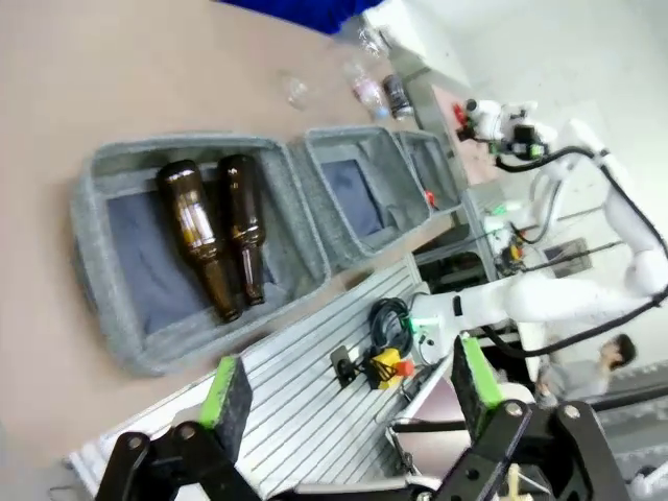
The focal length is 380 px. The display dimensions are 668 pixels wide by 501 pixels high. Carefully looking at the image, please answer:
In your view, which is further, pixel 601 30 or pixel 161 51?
pixel 601 30

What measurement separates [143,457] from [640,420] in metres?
3.660

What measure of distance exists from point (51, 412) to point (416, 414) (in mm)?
821

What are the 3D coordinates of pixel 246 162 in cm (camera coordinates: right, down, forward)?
(-11.4, -12.1, 46.8)

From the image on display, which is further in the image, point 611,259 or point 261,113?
point 611,259

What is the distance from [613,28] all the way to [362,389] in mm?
3605

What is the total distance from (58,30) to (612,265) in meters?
3.657

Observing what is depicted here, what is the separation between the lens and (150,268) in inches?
15.39

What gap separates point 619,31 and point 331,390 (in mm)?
3671

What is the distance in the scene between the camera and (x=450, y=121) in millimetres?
1918

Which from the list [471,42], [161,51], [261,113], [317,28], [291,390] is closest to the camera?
[161,51]

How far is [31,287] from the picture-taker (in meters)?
0.283

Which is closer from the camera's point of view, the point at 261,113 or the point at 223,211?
the point at 223,211

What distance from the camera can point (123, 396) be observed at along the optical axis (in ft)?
1.082

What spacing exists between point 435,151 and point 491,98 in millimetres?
2623

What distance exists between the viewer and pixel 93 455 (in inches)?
12.77

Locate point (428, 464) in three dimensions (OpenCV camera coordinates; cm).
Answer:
(21.4, 47.9, 75.8)

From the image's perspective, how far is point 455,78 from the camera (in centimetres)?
212.6

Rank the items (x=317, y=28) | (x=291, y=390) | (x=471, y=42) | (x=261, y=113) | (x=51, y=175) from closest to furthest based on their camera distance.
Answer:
(x=51, y=175), (x=261, y=113), (x=291, y=390), (x=317, y=28), (x=471, y=42)

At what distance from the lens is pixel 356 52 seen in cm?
58.9

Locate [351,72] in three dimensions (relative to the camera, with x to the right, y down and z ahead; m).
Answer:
(0.029, -0.334, 0.634)

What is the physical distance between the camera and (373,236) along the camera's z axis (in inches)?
28.87

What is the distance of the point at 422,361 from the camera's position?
101.9 centimetres
